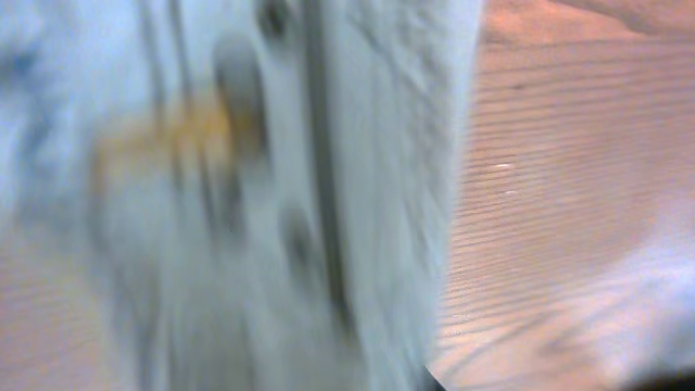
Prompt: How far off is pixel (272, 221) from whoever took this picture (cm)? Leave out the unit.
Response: 12.5

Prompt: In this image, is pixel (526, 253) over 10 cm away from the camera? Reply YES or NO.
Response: YES

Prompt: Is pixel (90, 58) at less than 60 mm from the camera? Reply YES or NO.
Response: NO

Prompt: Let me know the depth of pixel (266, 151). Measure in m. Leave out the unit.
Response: 0.111

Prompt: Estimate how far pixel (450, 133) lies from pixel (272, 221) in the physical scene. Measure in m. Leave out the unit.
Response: 0.074

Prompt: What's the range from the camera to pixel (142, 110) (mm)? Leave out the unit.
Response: 93

